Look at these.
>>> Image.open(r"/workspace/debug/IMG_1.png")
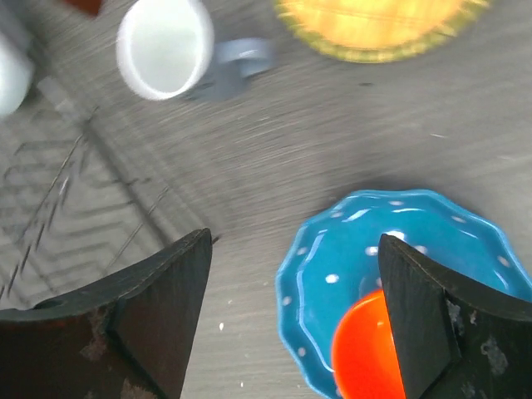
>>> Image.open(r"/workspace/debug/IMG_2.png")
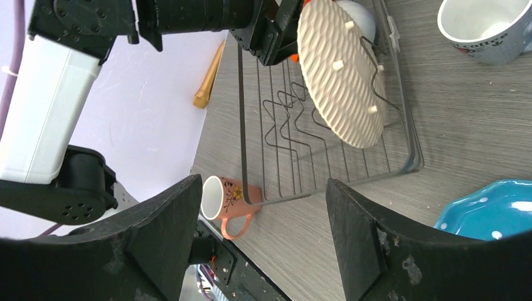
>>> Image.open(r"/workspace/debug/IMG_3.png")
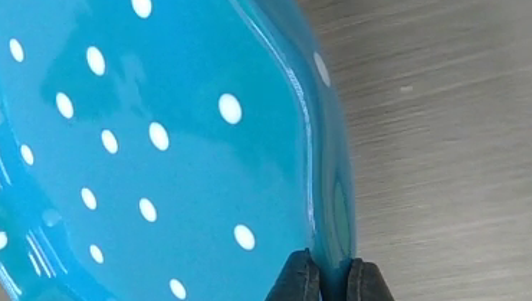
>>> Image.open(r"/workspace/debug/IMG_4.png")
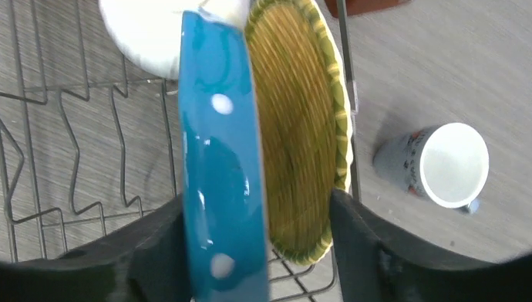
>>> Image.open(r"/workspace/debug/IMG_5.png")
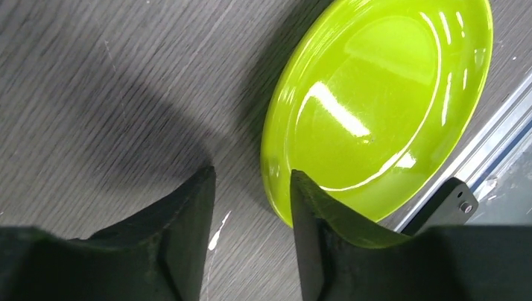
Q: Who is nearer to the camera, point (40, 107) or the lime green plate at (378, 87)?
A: Point (40, 107), I think.
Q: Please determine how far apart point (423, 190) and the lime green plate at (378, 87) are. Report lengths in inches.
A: They're about 5.1 inches apart.
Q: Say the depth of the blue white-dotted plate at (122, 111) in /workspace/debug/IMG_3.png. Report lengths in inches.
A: The blue white-dotted plate at (122, 111) in /workspace/debug/IMG_3.png sits about 7.7 inches away.
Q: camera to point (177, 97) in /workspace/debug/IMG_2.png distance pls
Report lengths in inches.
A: I'd estimate 32.7 inches.
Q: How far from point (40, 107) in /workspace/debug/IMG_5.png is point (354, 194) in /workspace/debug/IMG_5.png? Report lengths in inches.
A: 6.7 inches or so.
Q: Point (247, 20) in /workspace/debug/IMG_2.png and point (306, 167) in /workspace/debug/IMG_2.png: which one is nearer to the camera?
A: Should be point (247, 20) in /workspace/debug/IMG_2.png.
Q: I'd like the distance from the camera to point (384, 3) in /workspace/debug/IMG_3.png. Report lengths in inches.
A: Estimated at 15.1 inches.
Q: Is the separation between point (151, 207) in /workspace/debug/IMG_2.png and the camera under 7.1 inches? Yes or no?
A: yes
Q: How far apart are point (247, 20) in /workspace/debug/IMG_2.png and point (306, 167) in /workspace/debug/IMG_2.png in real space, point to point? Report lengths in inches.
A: Around 10.4 inches.
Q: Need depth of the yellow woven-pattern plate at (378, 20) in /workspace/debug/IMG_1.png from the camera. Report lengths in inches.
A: Estimated at 10.0 inches.
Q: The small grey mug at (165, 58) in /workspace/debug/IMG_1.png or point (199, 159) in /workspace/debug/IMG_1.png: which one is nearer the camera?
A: the small grey mug at (165, 58) in /workspace/debug/IMG_1.png
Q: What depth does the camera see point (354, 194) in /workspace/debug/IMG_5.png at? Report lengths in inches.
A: I'd estimate 8.1 inches.
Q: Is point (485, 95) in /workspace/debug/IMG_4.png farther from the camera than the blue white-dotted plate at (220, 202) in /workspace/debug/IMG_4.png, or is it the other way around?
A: Point (485, 95) in /workspace/debug/IMG_4.png lies farther out.
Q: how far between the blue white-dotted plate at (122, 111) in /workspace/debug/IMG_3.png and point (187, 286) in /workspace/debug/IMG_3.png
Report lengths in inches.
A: About 2.3 inches.
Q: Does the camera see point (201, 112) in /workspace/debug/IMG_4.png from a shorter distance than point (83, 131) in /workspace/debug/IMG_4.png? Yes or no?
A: yes
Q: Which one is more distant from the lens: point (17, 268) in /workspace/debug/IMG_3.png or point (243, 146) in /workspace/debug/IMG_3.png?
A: It would be point (17, 268) in /workspace/debug/IMG_3.png.
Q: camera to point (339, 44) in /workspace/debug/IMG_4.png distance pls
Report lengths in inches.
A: Its depth is about 13.4 inches.
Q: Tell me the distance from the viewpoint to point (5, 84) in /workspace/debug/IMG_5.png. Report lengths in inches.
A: Its depth is about 3.9 inches.
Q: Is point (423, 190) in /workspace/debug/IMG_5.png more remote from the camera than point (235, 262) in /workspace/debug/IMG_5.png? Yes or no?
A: yes
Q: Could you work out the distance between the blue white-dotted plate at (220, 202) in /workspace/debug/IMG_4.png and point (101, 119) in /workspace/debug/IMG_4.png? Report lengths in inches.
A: About 9.2 inches apart.
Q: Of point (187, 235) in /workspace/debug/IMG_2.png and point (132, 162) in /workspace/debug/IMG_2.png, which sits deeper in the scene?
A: My answer is point (132, 162) in /workspace/debug/IMG_2.png.
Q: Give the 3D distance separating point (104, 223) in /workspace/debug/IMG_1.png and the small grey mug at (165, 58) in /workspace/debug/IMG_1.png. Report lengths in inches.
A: I'd say 8.8 inches.
